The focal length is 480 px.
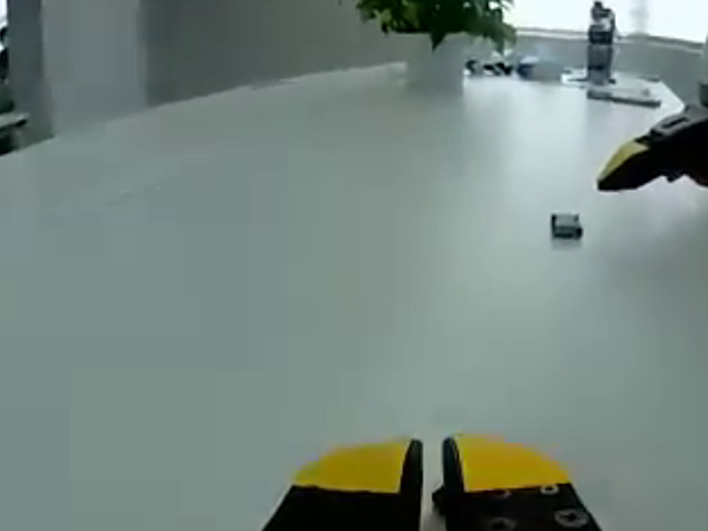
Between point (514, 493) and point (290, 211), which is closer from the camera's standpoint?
point (514, 493)

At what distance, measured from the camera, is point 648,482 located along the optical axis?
122 millimetres

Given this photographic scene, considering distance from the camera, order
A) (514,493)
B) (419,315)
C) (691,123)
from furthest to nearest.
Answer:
(691,123), (419,315), (514,493)

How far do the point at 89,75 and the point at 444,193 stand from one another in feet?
8.721

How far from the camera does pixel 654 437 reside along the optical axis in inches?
5.44

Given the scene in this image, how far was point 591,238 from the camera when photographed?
0.933ft

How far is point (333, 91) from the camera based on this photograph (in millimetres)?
985

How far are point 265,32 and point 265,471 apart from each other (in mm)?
3035

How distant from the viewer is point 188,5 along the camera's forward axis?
292.4cm

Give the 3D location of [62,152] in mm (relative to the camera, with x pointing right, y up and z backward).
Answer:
(-480, 166, -659)

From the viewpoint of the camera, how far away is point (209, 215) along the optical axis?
1.177 ft

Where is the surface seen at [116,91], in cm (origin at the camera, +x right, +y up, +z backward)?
(-143.3, 97.1, -244.5)

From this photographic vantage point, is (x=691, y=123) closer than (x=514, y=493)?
No

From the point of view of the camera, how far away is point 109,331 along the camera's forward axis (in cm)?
22.5

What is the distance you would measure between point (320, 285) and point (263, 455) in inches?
4.55

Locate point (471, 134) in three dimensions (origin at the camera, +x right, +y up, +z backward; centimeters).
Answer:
(14.4, 16.2, -56.5)

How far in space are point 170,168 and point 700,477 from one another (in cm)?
52.6

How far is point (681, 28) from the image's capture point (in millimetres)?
1713

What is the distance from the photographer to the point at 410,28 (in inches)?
38.48

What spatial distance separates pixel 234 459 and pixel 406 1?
1034 mm

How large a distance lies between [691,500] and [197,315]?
0.746 ft

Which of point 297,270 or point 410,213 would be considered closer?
point 297,270

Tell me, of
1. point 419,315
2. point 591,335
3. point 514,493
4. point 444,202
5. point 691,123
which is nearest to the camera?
point 514,493
